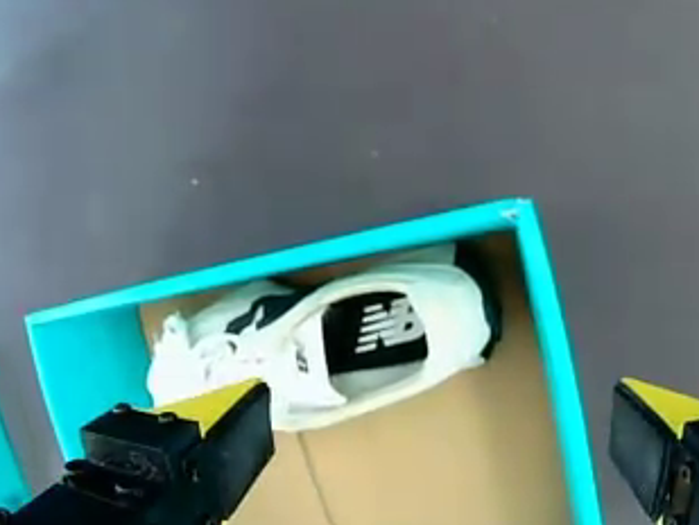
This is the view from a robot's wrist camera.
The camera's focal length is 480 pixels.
How far off is the white shoe at pixel (338,333) from whoever took this picture? 332 millimeters
Which one is closer up, the point at (399,39) or the point at (688,317)? the point at (688,317)
From this vantage point, how far off is the point at (166,175)? 430 millimeters
Give the depth of the point at (464,492) relative to the camera. 355 millimeters
Estimate the distance from the camera to the point at (512,485). 343 millimeters
distance camera the point at (191,80) 418 millimeters
Say the depth of the point at (324,231). 381 millimeters
